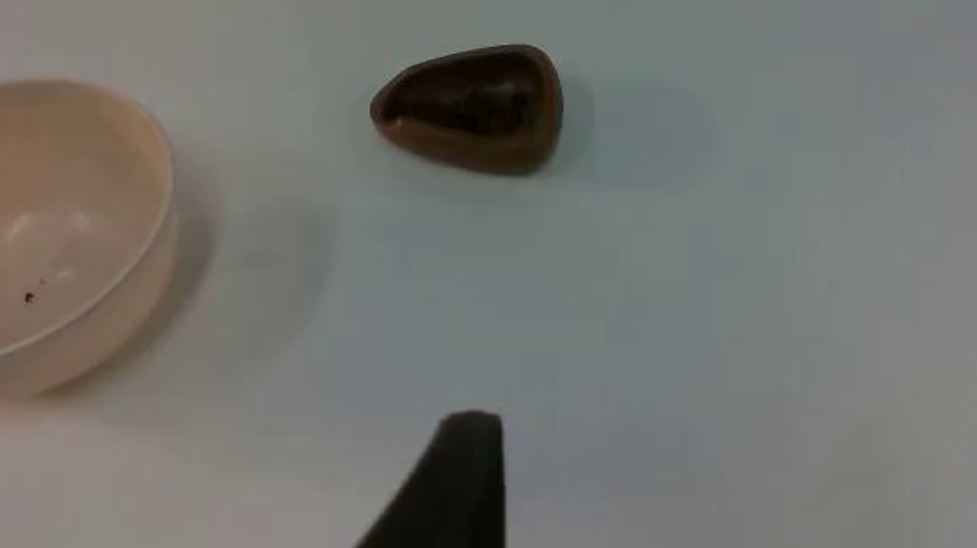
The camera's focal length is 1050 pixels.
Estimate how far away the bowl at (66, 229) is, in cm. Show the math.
Real size ≈ 12.3 cm
Edges: (87, 85), (87, 372)
Size in the image = 372 - 85 = 287 px
Depth = focal length × real size / size in the image = 1050 × 12.3 / 287 = 45.0 cm
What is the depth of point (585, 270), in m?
0.471
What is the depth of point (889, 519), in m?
0.394
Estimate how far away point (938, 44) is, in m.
0.562
